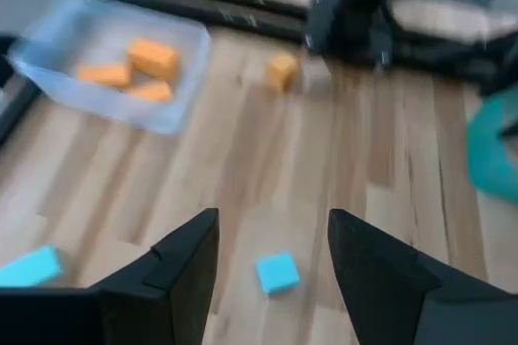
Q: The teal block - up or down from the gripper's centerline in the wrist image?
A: Down
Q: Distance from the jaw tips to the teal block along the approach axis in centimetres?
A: Approx. 15.1 cm
